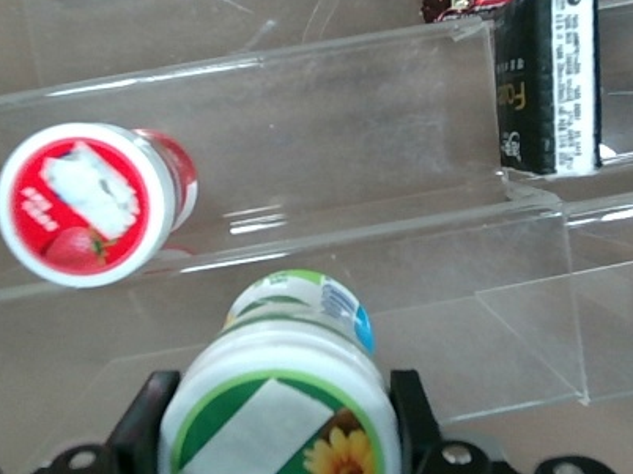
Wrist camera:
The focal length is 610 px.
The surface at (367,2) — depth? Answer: 356 millimeters.
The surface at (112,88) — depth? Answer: 278 millimeters.
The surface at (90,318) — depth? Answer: 244 millimeters.
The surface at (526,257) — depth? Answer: 234 millimeters.
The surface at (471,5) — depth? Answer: 317 millimeters.
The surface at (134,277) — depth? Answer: 228 millimeters.
